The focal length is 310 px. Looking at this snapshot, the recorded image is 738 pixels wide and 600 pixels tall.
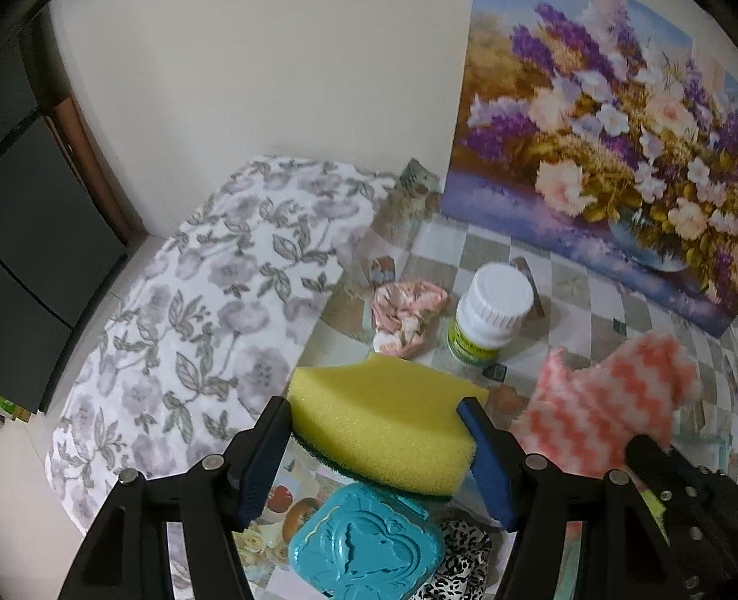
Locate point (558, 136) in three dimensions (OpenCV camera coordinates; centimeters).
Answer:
(21.7, -19.5, 26.8)

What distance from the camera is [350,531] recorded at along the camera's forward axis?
13.9 centimetres

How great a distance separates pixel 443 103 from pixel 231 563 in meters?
0.48

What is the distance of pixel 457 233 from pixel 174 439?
417 mm

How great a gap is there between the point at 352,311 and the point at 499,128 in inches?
10.76

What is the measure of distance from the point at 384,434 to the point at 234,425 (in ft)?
0.74

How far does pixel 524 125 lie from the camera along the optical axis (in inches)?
11.01

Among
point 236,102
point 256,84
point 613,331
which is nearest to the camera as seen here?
point 613,331

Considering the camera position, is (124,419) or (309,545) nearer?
(309,545)

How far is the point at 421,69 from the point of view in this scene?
331 mm

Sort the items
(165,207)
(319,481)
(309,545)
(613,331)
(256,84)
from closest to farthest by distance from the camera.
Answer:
1. (309,545)
2. (319,481)
3. (613,331)
4. (256,84)
5. (165,207)

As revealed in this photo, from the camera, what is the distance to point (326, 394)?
10.8 centimetres

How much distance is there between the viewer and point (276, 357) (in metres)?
0.30

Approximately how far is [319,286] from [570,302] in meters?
0.31

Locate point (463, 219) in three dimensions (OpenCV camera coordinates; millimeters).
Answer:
(128, -111, 394)

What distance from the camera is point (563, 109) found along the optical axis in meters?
0.24

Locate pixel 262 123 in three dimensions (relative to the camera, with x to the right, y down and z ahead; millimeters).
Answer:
(-203, -341, 491)

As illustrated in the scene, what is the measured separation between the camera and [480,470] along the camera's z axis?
84 mm

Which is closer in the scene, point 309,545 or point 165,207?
point 309,545

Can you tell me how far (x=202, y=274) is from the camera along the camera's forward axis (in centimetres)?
36.5

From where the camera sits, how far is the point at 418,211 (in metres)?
0.41

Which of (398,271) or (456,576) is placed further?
(398,271)

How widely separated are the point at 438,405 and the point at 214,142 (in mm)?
712
